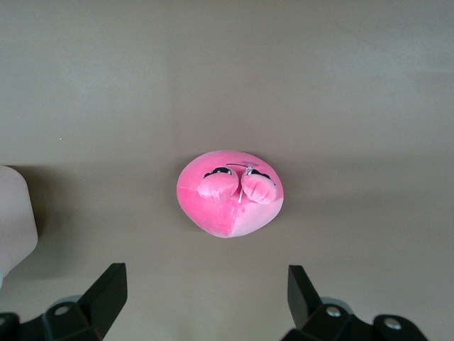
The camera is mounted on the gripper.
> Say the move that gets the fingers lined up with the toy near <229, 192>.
0.014 m right / 0.009 m up.
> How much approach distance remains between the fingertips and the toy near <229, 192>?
0.202 m.
